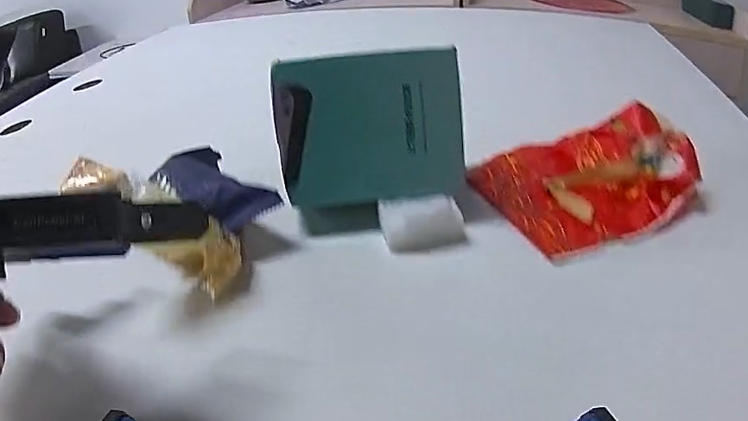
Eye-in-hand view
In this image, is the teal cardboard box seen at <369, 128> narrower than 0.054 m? No
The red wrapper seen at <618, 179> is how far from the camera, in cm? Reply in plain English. Relative to the camera, the red wrapper seen at <618, 179> sits at a depth of 37.2 cm.
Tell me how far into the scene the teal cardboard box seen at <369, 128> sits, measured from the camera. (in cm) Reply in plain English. The teal cardboard box seen at <369, 128> sits 33.4 cm from the camera.
